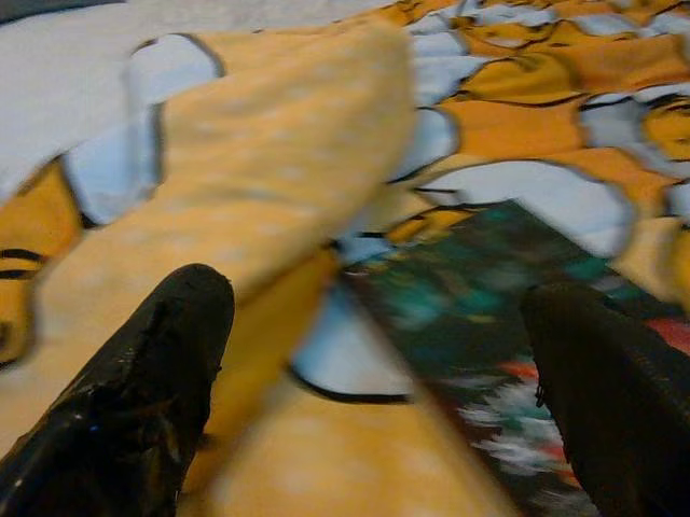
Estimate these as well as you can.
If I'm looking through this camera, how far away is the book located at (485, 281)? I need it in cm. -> around 24.3 cm
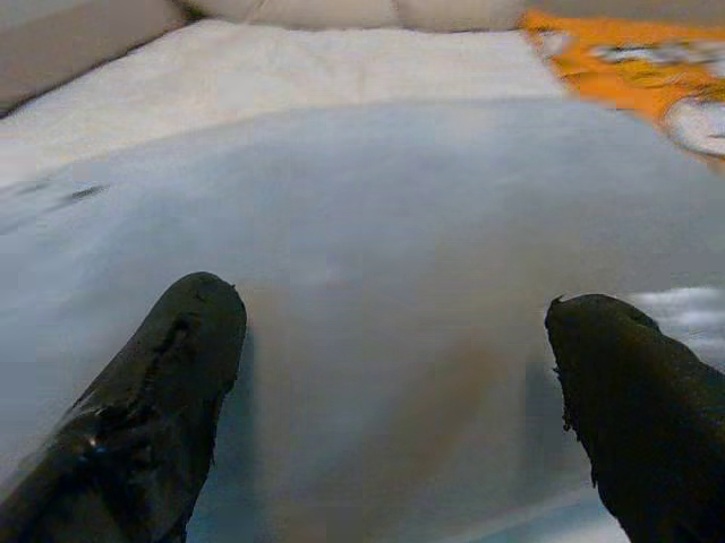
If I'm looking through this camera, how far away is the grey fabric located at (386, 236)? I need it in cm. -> around 13.1 cm
